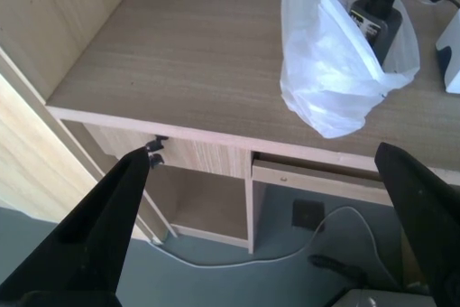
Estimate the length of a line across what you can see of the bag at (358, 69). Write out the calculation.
Real size ≈ 17.5 cm
Endpoints: (282, 69), (418, 69)
Size in the image = 418 - 282 = 136 px
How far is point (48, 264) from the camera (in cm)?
7.3
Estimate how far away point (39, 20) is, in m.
0.42
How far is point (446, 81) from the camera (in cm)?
42.7
